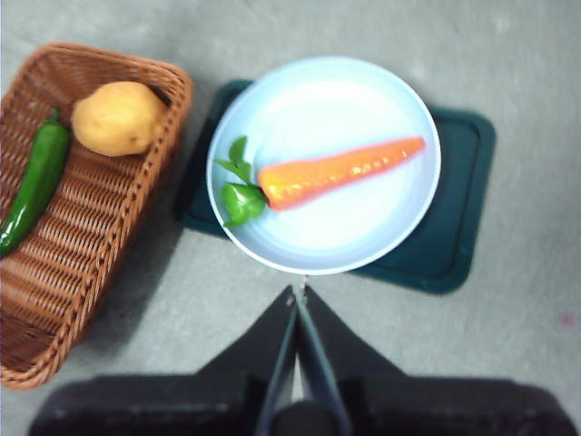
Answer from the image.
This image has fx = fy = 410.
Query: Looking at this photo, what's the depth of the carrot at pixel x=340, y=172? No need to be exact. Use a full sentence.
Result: The estimated depth of the carrot at pixel x=340, y=172 from the camera is 0.34 metres.
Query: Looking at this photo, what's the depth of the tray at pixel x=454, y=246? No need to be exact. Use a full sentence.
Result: The estimated depth of the tray at pixel x=454, y=246 from the camera is 0.33 metres.
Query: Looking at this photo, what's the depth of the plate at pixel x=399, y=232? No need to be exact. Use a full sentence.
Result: The estimated depth of the plate at pixel x=399, y=232 from the camera is 0.32 metres.
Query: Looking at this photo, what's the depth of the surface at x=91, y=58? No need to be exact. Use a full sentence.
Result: The estimated depth of the surface at x=91, y=58 from the camera is 0.40 metres.
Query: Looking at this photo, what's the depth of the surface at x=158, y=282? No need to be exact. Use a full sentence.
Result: The estimated depth of the surface at x=158, y=282 from the camera is 0.38 metres.
